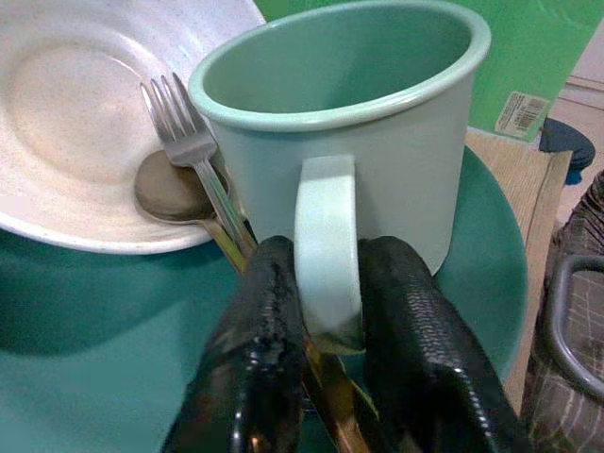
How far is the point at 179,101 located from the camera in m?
0.188

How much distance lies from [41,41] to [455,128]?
180mm

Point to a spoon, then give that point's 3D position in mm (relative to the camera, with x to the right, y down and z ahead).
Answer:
(168,188), at (-61, -16, 173)

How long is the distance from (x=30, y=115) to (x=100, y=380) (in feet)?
0.382

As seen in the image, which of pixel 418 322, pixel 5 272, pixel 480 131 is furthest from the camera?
pixel 480 131

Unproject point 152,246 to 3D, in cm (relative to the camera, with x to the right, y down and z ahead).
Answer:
(-5.8, 0.9, 14.8)

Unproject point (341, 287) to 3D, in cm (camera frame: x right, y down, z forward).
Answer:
(0.7, 1.2, 7.3)

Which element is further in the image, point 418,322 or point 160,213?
point 160,213

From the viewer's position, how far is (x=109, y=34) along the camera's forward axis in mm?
188

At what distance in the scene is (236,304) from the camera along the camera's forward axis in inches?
2.64

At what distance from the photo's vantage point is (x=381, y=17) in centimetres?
13.6

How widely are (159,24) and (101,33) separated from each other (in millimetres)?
28

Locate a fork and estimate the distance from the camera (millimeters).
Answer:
(193, 150), 175 millimeters

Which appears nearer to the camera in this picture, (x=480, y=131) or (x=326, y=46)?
(x=326, y=46)

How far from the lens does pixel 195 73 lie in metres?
0.121

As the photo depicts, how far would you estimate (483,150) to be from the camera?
235 millimetres

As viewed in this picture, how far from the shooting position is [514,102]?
8.56 inches

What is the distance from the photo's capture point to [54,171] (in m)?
0.167
